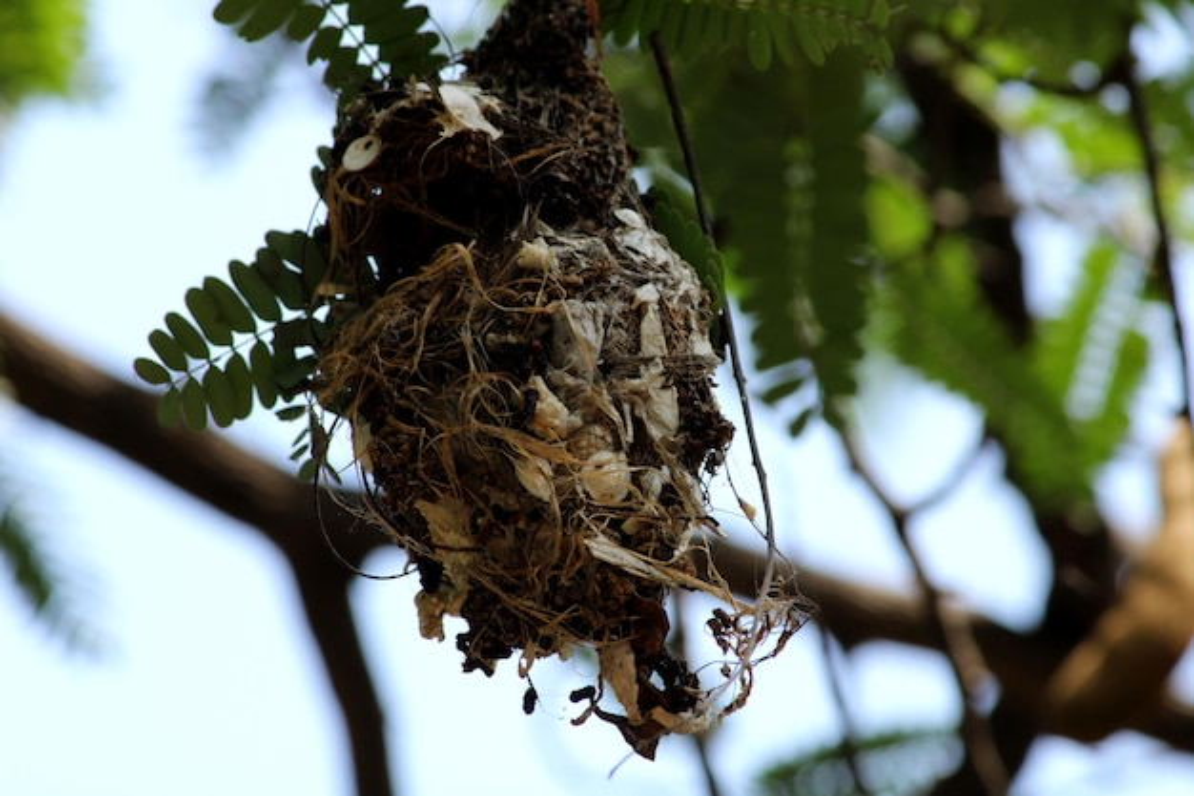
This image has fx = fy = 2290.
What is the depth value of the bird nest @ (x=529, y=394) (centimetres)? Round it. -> 48 cm
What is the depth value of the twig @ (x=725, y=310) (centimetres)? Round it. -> 51 cm
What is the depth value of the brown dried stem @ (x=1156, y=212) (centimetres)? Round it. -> 67 cm
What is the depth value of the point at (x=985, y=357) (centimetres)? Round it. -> 81 cm
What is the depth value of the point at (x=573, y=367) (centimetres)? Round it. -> 49 cm
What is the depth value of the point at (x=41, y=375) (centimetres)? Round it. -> 89 cm
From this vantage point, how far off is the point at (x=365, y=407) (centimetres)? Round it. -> 50 cm
